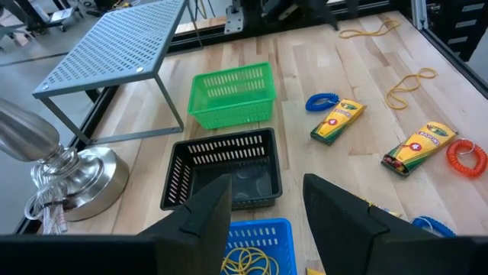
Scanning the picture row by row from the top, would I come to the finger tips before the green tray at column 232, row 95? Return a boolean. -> false
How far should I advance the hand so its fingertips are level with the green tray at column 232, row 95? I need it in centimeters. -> 41.0 centimeters
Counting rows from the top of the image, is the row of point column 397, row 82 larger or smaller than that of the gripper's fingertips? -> smaller
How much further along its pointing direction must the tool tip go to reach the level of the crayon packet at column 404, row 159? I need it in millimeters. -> 201 millimeters
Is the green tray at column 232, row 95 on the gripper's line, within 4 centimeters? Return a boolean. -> false
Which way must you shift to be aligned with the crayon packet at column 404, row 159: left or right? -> right
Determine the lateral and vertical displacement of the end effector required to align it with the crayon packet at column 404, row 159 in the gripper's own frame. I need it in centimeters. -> right: 19.9 centimeters, then down: 8.0 centimeters
